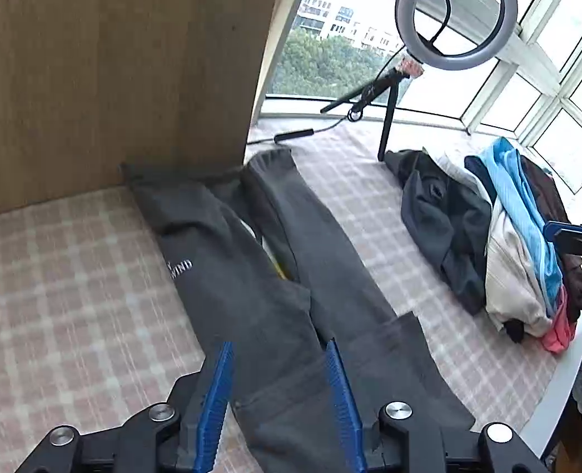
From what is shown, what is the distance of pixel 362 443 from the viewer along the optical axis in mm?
68

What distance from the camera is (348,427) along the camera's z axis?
0.257ft

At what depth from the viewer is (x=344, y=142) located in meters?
0.665

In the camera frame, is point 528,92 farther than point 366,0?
Yes

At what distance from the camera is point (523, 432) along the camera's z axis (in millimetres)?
370

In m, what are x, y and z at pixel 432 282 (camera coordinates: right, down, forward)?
(0.219, 0.069, 0.495)

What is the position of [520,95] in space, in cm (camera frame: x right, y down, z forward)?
(105.5, -65.8, 121.7)

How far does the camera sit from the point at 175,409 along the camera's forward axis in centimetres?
7.3

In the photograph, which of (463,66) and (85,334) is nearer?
(85,334)

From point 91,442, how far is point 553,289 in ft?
1.968

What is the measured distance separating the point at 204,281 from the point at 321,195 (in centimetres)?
25.5

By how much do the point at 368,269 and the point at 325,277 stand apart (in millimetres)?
90

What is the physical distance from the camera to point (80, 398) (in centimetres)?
24.2

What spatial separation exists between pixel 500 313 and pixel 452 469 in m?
0.474

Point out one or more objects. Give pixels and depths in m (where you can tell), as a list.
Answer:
- pink checked cover (36,302): 0.278 m
- tripod (456,13)
- long dark grey garment (286,280): 0.375 m
- wooden board (64,46): 0.271 m

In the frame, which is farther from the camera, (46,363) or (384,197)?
(384,197)

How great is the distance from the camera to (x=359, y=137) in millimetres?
705

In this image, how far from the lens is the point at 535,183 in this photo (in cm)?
53.7
